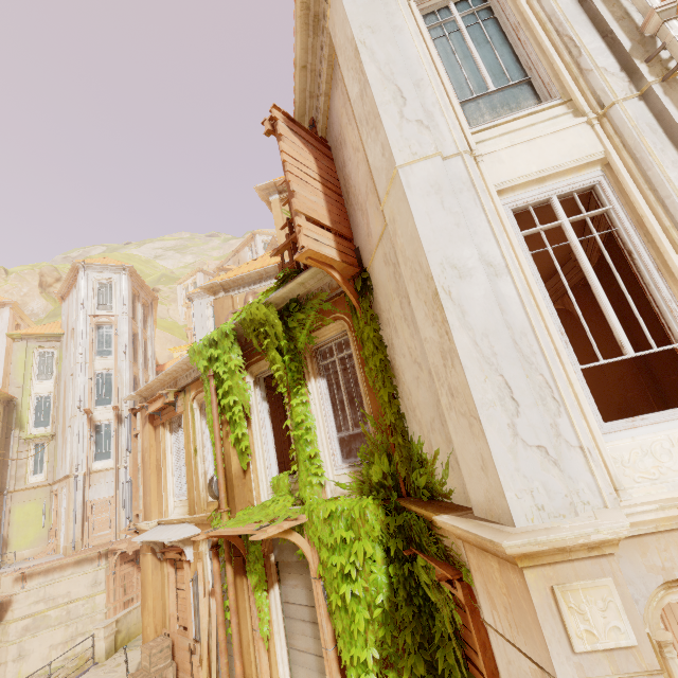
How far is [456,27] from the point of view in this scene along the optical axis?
5102 mm

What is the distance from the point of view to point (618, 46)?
3.86 m

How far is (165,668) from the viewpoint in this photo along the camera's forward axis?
912cm

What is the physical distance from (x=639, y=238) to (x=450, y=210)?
1976mm

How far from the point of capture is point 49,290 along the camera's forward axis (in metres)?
48.2

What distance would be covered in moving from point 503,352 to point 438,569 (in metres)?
3.08

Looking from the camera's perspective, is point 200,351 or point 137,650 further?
point 137,650

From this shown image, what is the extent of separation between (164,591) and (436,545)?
10.5 m

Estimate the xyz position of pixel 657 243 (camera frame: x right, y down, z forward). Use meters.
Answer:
(3.22, -0.97, 3.43)

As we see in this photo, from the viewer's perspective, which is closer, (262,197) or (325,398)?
(325,398)

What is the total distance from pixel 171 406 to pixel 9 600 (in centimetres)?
1764

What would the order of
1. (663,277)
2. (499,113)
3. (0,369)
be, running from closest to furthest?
1. (663,277)
2. (499,113)
3. (0,369)

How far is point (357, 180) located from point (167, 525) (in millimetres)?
11349

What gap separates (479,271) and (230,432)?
733 cm

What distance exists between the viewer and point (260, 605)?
7207mm

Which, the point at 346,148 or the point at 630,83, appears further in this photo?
the point at 346,148

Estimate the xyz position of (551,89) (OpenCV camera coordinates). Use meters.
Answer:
(2.69, -3.16, 4.29)

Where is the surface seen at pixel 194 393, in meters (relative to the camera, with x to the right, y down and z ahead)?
(-4.56, 1.72, 10.69)

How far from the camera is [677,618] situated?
445 cm

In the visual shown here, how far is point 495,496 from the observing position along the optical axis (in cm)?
304

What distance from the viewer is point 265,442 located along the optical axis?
28.1 ft

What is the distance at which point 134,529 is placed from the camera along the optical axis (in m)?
11.9

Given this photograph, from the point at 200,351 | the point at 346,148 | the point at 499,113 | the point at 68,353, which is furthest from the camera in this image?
the point at 68,353
